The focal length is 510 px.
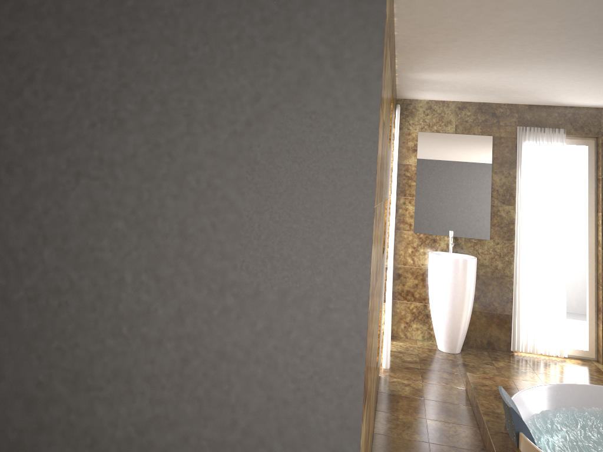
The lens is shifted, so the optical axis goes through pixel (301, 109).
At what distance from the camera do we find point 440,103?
18.2 ft

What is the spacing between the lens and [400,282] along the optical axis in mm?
5331

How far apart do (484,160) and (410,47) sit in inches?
91.3

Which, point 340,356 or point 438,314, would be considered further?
point 438,314

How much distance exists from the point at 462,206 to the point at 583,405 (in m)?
2.05

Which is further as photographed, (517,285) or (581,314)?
(581,314)

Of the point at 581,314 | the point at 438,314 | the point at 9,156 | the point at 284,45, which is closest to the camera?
the point at 284,45

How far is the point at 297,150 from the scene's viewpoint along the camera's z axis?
1.86m

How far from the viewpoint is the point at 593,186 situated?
5.22 m

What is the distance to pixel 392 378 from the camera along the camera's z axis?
408 centimetres

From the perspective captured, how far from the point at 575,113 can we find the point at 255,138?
4.52 meters

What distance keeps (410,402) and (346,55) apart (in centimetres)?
297

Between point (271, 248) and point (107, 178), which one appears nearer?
point (271, 248)

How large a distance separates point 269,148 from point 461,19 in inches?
64.5

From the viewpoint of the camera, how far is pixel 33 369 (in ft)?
6.29

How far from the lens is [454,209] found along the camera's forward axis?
534 centimetres

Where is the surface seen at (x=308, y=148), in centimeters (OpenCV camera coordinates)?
(3, 14, 185)

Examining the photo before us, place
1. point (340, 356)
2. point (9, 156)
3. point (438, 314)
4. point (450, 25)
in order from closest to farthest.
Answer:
point (340, 356), point (9, 156), point (450, 25), point (438, 314)

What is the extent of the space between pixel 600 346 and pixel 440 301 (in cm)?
164

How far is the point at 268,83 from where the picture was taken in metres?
1.92

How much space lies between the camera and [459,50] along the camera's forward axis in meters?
3.58

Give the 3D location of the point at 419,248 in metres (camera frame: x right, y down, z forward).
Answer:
(1.24, 1.47, 5.35)

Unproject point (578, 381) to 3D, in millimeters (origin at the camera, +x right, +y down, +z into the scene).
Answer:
(2382, 2340, 4375)
